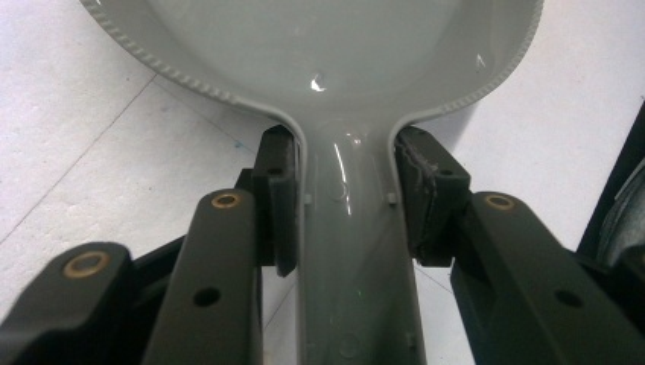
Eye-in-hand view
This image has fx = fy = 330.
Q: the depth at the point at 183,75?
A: about 9.6cm
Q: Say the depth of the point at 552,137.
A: about 16.1cm
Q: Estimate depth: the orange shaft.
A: orange shaft not visible
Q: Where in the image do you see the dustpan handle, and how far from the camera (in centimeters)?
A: 350,257, 9.3cm
